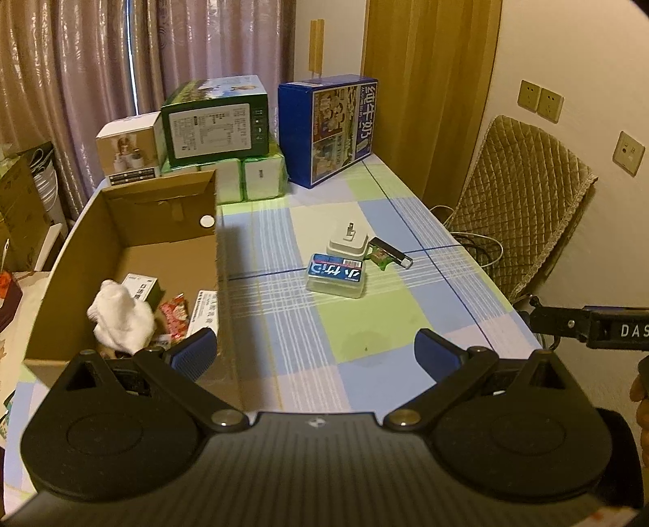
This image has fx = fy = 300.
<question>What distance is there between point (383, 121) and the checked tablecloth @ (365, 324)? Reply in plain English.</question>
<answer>Approximately 0.664 meters.</answer>
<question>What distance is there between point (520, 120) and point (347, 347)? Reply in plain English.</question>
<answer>Approximately 0.920 meters.</answer>
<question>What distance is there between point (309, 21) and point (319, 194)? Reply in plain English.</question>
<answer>Approximately 0.903 meters.</answer>
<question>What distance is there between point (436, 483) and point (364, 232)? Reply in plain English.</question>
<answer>Approximately 0.486 meters.</answer>
